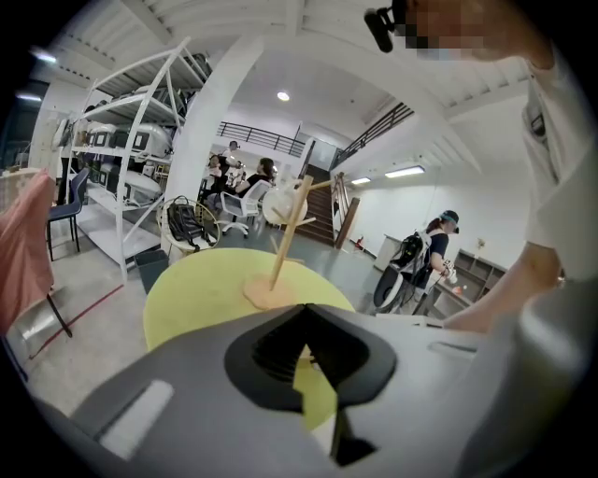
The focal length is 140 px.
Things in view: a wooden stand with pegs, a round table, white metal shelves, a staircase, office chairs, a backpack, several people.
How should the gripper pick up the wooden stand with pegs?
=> Grip its upright post, avoiding the pegs.
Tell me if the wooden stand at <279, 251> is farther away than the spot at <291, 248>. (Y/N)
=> N
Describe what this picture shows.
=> A gripper's wide-angle camera looks over a round yellow-green table holding a wooden peg stand, in a large white room with metal shelves, a staircase and several people.
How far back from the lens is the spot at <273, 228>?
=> approx. 9.4 ft
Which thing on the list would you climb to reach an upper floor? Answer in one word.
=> Staircase
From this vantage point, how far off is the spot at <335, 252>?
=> approx. 9.2 ft
